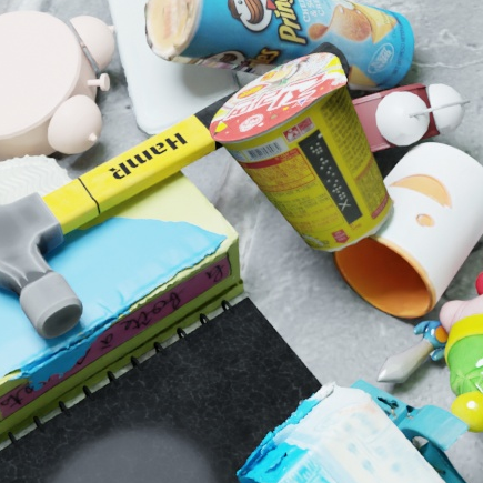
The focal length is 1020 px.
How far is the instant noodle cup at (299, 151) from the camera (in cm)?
70.2
